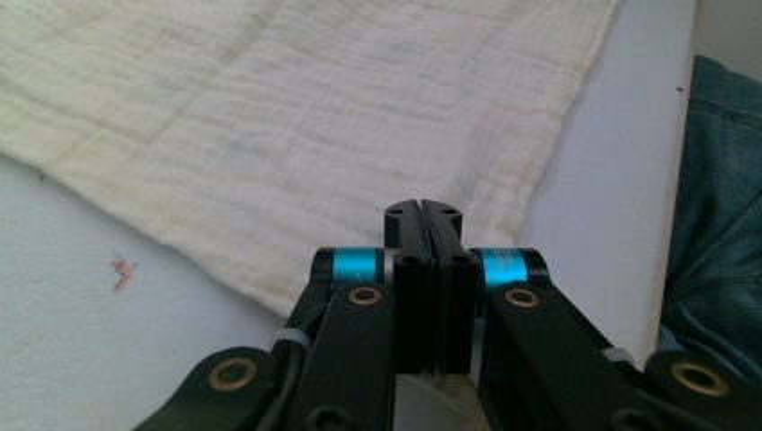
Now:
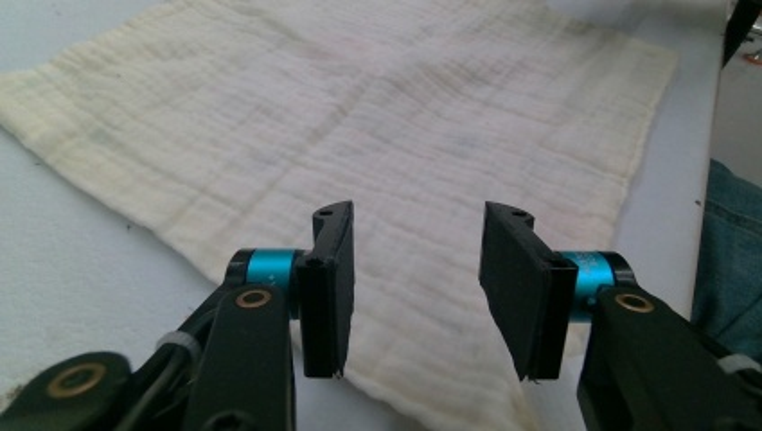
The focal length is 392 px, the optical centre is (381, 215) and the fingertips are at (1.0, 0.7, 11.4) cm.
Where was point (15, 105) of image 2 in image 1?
out of view
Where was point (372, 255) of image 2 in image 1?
[289, 172]
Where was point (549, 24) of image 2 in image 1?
out of view
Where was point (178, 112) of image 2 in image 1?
[76, 44]
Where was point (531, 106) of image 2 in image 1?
[477, 4]
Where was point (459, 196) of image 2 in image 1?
[388, 103]
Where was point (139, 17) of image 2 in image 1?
out of view
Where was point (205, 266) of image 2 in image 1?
[101, 199]
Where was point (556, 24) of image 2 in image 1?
out of view
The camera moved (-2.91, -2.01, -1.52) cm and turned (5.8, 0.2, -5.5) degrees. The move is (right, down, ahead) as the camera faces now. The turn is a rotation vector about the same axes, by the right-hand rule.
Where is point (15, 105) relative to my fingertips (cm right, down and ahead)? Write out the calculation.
In image 1: out of view, so can't triangulate
Estimated depth ≈ 19.2 cm
Right of the camera ≈ -18.1 cm
Down from the camera ≈ -5.5 cm
Offset = (right, down, depth) - fingertips = (-18.1, -5.5, 19.2) - (1.0, 0.7, 11.4) = (-19.1, -6.2, 7.8) cm
Between the fingers? no
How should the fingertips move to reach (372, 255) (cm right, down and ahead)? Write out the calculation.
In image 1: (289, 172)
Lens distortion: small
Without the rotation = (289, 172) rotated by (-5.8, -0.2, 5.5) degrees = (291, 203)
Shift in x = 291 - 372 = -81 px
Pixels from centre = 291 - 381 = -90 px
Depth = (focal length · move right - pixels from centre · move ahead) / shift = (392 · (-2.91) - (-90) · (-1.52)) / (-81) = (-1140.72 - 136.8) / (-81) = -1277.52 / (-81) = 15.8 cm
Right of the camera = (x - centre x) · depth / focal length = (372 - 381) · 15.8 / 392 = -0.4 cm
Down from the camera = (y - centre y) · depth / focal length = (255 - 215) · 15.8 / 392 = 1.6 cm
Offset = (right, down, depth) - fingertips = (-0.4, 1.6, 15.8) - (1.0, 0.7, 11.4) = (-1.4, 0.9, 4.4) cm
Between the fingers? no
